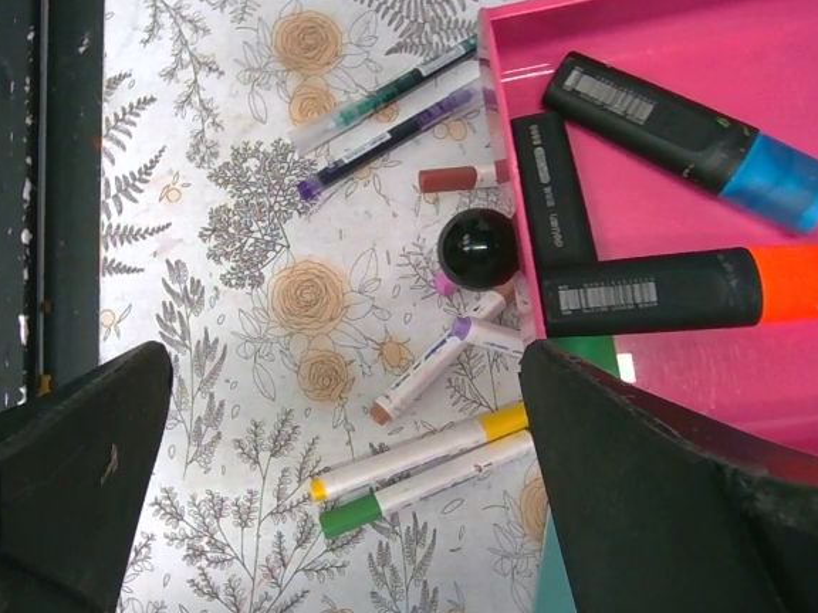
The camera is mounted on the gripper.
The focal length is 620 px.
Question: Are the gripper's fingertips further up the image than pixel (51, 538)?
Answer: Yes.

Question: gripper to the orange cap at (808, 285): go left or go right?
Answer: Right.

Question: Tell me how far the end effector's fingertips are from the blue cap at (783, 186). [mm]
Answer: 171 mm.

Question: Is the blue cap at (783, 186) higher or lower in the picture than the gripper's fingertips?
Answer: Higher.

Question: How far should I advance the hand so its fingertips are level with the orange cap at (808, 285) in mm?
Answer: 47 mm.

